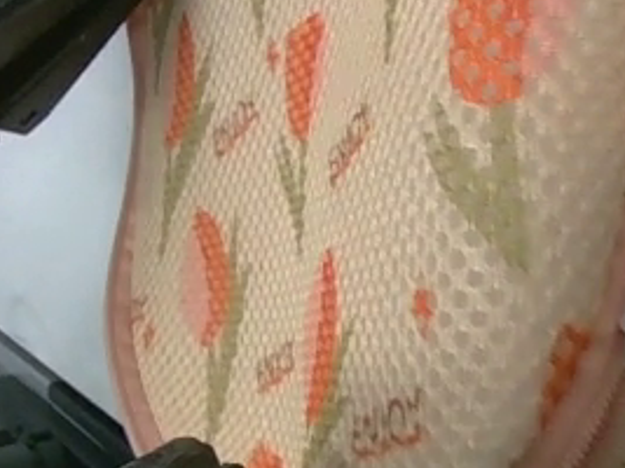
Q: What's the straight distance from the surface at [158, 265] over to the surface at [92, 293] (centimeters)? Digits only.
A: 17.3
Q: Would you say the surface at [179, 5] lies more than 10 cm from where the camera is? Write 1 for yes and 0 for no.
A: 1
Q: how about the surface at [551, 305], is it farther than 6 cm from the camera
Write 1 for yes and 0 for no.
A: 1
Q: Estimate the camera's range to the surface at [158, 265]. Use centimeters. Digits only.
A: 23.8
